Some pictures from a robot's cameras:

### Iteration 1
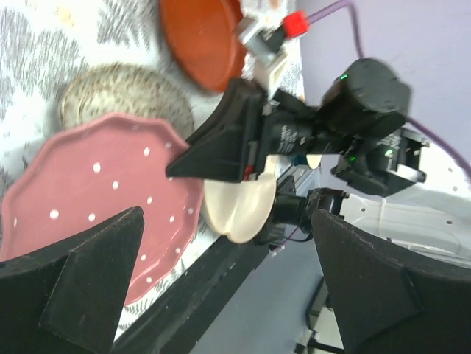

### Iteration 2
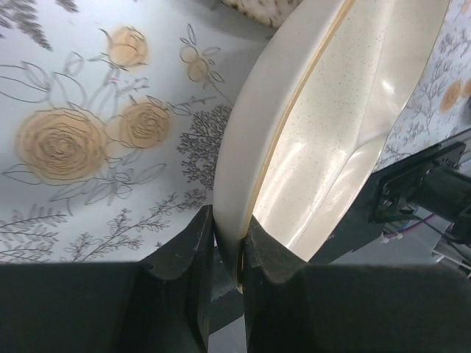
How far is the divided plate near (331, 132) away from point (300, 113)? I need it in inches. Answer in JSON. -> {"result_in": 1.4}
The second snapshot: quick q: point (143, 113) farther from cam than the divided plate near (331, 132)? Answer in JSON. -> {"result": false}
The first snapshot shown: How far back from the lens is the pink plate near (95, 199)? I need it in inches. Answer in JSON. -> {"result_in": 10.3}
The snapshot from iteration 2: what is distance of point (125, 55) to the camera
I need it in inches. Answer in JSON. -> {"result_in": 5.4}
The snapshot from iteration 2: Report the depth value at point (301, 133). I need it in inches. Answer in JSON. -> {"result_in": 7.2}
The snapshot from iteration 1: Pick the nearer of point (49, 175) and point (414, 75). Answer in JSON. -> {"result": "point (49, 175)"}
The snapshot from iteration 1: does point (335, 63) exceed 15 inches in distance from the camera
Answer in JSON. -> {"result": true}
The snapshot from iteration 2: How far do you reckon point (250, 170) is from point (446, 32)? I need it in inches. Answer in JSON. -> {"result_in": 12.0}
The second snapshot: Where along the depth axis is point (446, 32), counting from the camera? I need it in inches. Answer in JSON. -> {"result_in": 10.8}
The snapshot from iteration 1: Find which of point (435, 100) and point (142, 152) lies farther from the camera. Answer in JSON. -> {"result": "point (435, 100)"}
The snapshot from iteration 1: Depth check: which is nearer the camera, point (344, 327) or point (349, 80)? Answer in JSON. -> {"result": "point (344, 327)"}
